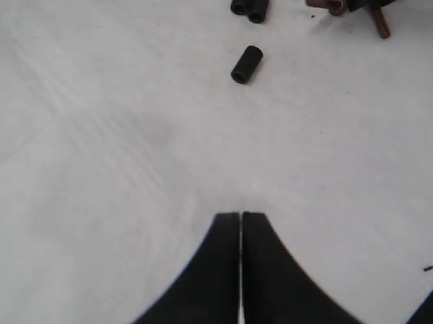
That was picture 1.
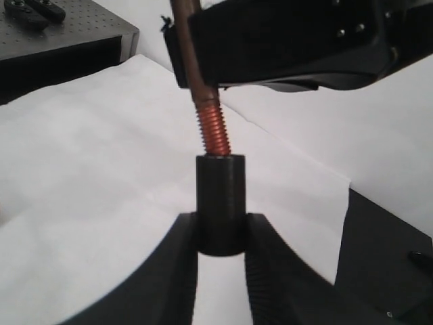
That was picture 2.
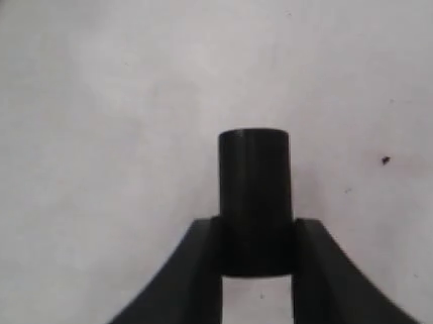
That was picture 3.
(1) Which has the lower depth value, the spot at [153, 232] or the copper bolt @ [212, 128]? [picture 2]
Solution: Pretty sure it's the copper bolt @ [212, 128].
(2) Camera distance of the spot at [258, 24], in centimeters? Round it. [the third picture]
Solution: Approximately 19 centimeters.
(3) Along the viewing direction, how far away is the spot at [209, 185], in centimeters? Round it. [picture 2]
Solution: 12 centimeters or so.
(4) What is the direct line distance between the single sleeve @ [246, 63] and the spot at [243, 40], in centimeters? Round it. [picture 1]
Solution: ~4 centimeters
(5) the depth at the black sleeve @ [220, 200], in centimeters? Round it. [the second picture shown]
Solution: 12 centimeters.
